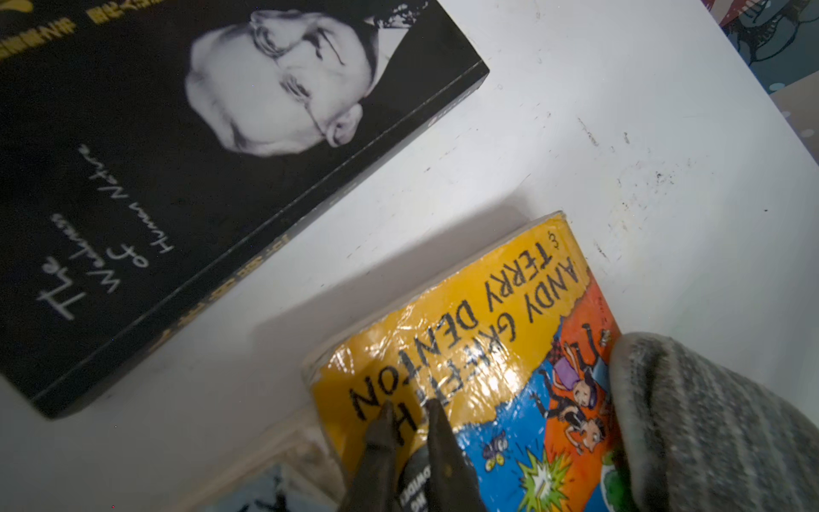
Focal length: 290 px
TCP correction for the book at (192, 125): 2.9 inches left / 3.2 inches up
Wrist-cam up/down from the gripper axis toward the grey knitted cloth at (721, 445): down
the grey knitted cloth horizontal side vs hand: right
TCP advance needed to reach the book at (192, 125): 1.6 inches
